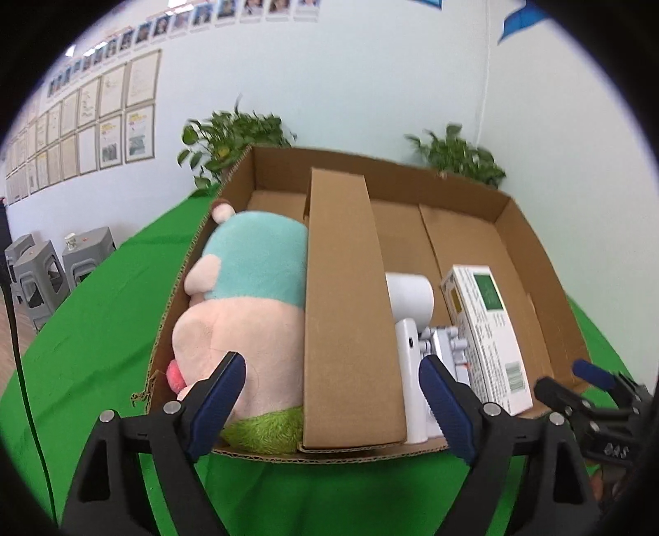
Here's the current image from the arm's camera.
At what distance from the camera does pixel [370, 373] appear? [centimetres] 14.6 cm
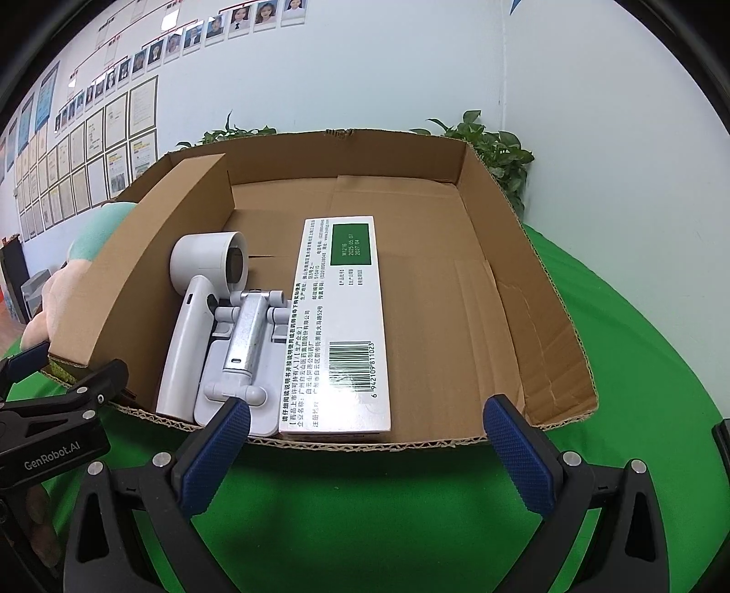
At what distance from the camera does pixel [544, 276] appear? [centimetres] 17.9 cm
